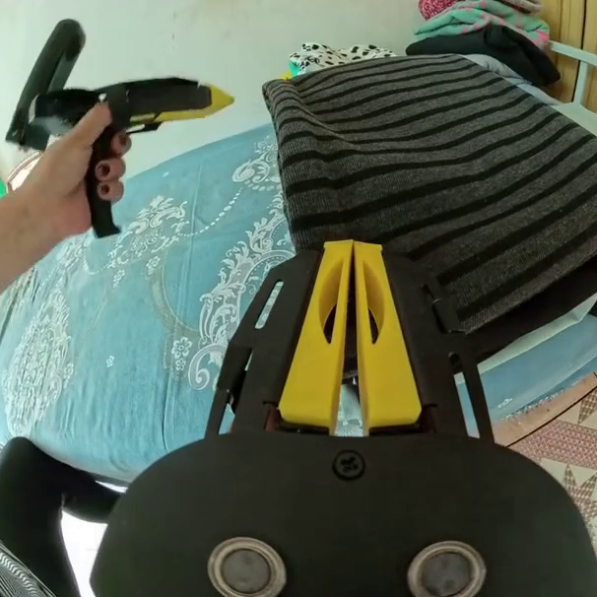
Q: What's the distance to the spot at pixel [244, 126] from the camera position?
A: The depth of the spot at pixel [244, 126] is 1.037 m.
Q: I'd like to know the distance between the spot at pixel [411, 28] and the spot at pixel [453, 463].
A: The 3D distance between the spot at pixel [411, 28] and the spot at pixel [453, 463] comes to 1.353 m.
Q: how far away is the spot at pixel [469, 480] from the camera in this shot
A: From the viewpoint of this photo, the spot at pixel [469, 480] is 0.042 m away.
Q: Which of the spot at pixel [235, 71] or the spot at pixel [288, 440] is the shorter distance from the camera?
A: The nearer to the camera, of the spot at pixel [235, 71] and the spot at pixel [288, 440], is the spot at pixel [288, 440].
Q: Straight-line distance, the spot at pixel [235, 71] to the spot at pixel [469, 480]?
A: In the real scene, the spot at pixel [235, 71] and the spot at pixel [469, 480] are separated by 1.235 m, point to point.
Q: Which object, the spot at pixel [270, 408] or the spot at pixel [411, 28], has more distance to the camera?
A: When the spot at pixel [270, 408] and the spot at pixel [411, 28] are compared by camera distance, the farther is the spot at pixel [411, 28].
